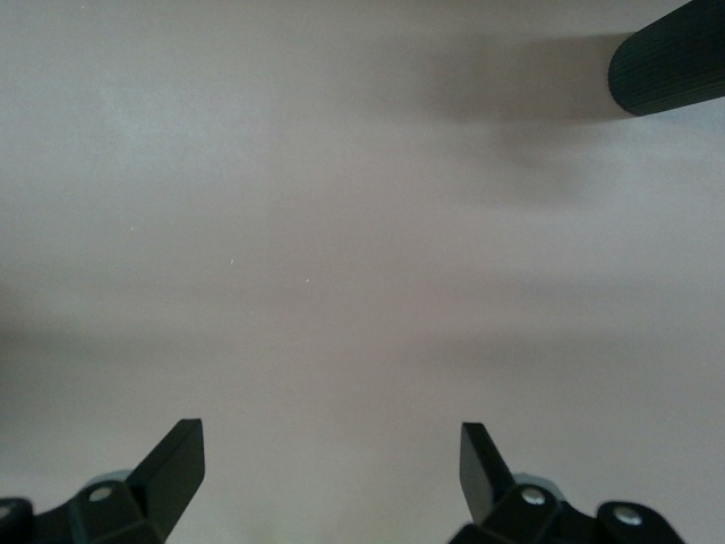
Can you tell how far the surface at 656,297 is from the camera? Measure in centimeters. Approximately 57.0 cm
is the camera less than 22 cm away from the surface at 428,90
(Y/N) N
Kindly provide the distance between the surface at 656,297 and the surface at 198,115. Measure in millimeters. Approximately 624 mm
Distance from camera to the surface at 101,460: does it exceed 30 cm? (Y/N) Y
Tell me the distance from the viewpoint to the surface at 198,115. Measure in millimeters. Approximately 521 mm
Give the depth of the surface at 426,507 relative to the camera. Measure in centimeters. Approximately 63.0 cm
